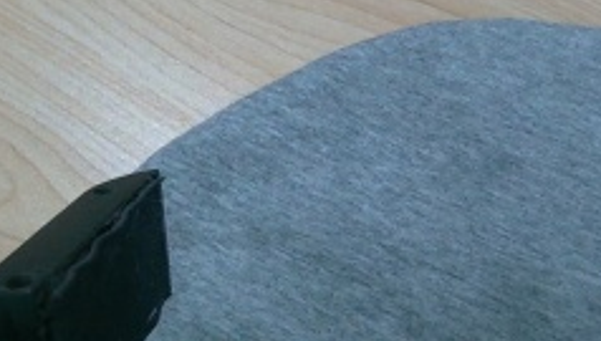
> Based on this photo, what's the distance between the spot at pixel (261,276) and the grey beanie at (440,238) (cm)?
4.3
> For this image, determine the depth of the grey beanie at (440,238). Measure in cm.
12.8
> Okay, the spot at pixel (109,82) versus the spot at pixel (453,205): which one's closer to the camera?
spot at pixel (453,205)
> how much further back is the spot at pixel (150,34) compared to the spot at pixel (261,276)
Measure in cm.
4.2
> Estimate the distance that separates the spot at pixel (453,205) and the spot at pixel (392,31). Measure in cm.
5.3
